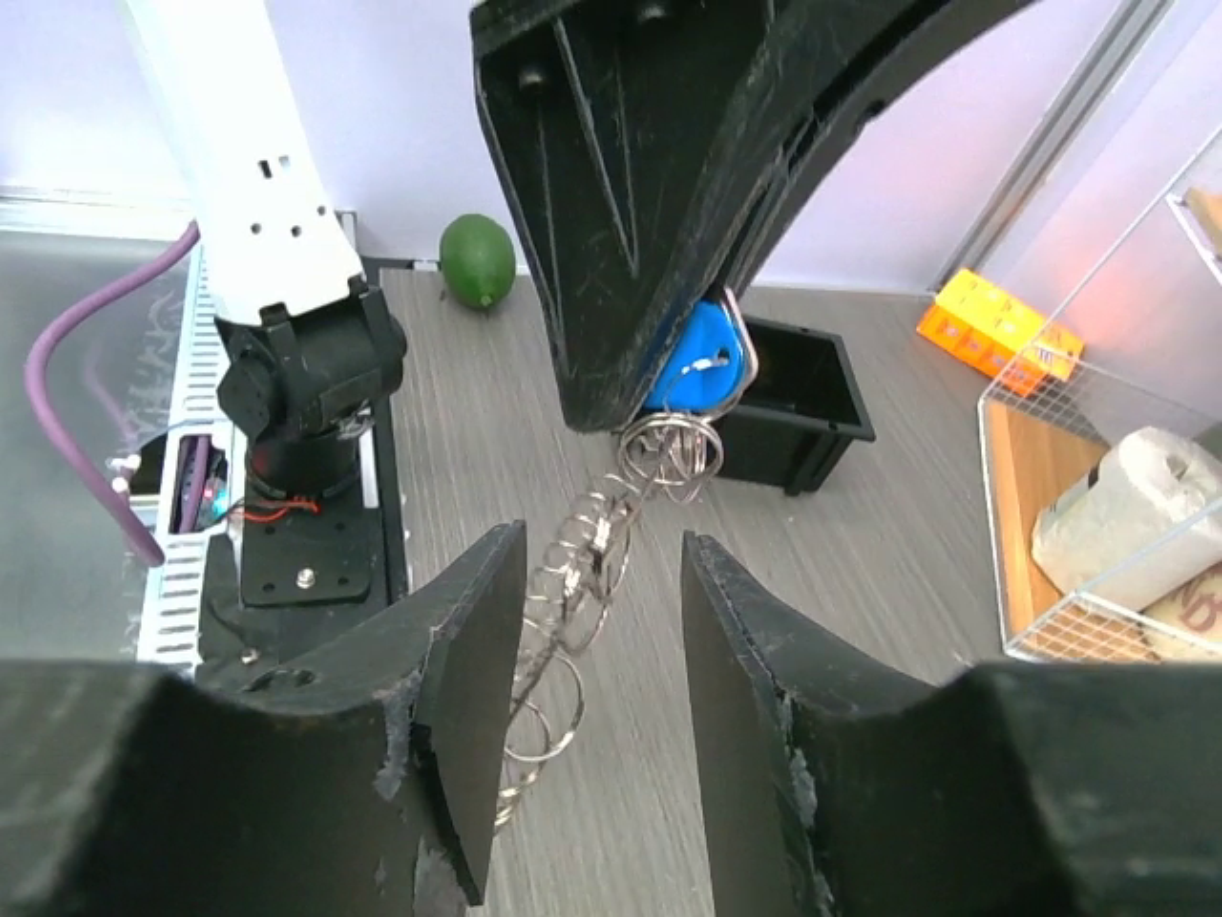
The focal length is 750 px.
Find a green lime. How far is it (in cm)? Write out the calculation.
Pixel: (478, 249)
Edge pixels: (477, 214), (477, 308)
Apparent size = 308 - 214 = 94 px
Actual size ≈ 7.8 cm
Depth = focal length * actual size / apparent size = 750 * 7.8 / 94 = 62.2 cm
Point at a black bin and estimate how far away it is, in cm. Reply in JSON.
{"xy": [799, 421], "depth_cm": 52.7}
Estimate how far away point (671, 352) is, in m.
0.153
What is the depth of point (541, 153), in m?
0.156
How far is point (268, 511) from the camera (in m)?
0.453
